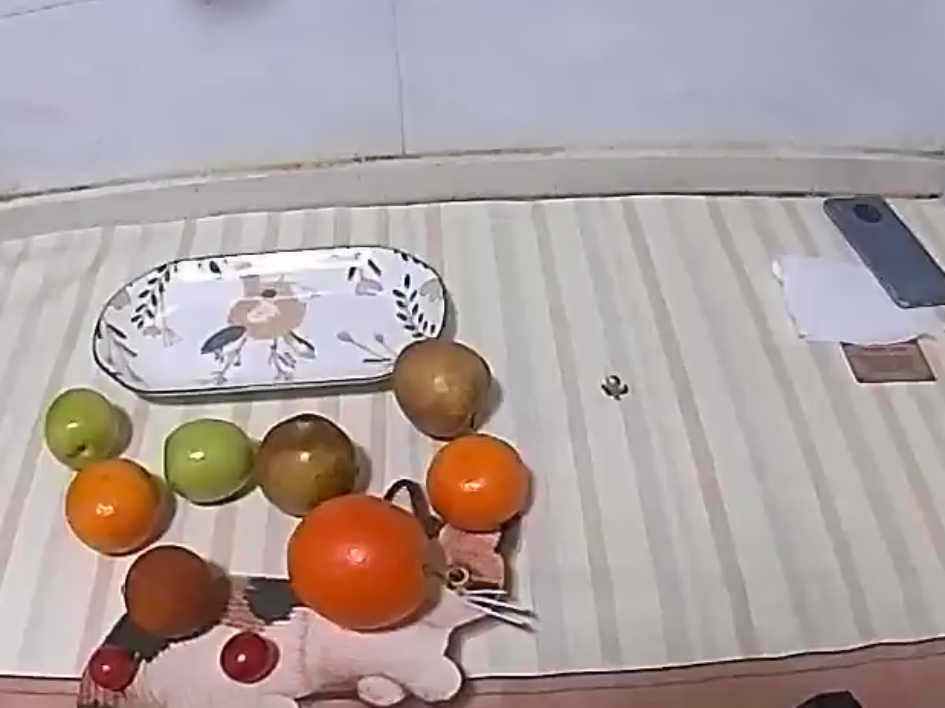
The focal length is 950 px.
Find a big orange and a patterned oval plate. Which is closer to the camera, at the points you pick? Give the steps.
Big orange: pixel (364, 566), depth ~ 51.7 cm
Patterned oval plate: pixel (304, 319), depth ~ 73.4 cm
Compare the depths: 51.7 < 73.4
Closer to the camera: big orange
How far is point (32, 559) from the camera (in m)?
0.60
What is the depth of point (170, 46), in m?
0.73
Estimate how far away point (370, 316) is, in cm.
73.0
